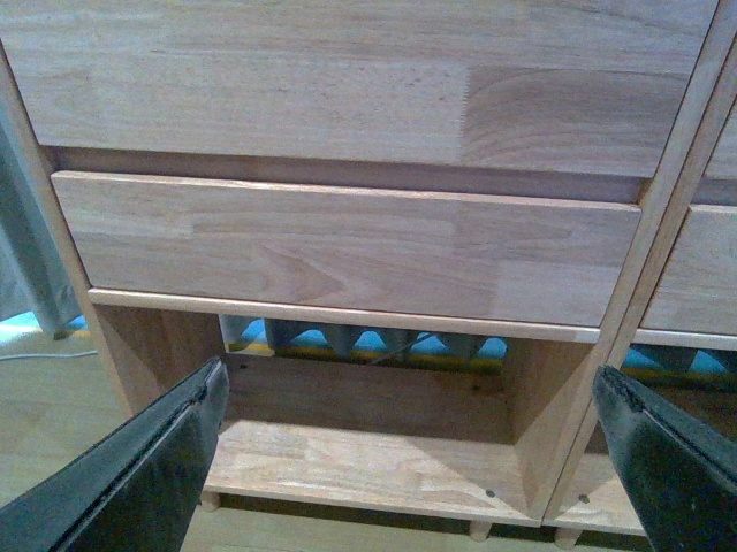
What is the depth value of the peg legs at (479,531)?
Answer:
Its depth is about 0.715 m.
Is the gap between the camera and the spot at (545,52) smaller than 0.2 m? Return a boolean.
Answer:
False
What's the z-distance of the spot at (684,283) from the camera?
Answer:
About 0.437 m from the camera.
